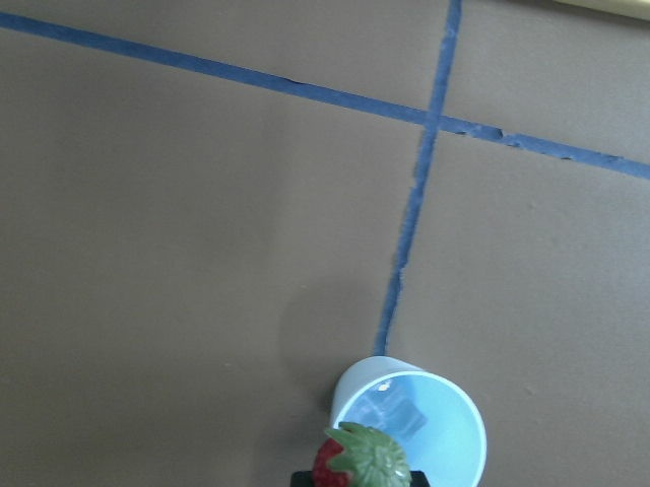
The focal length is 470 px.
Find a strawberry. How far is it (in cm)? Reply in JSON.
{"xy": [361, 463], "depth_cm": 16.8}
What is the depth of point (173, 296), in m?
0.31
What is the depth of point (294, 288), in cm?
31.1
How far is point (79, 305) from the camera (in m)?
0.30
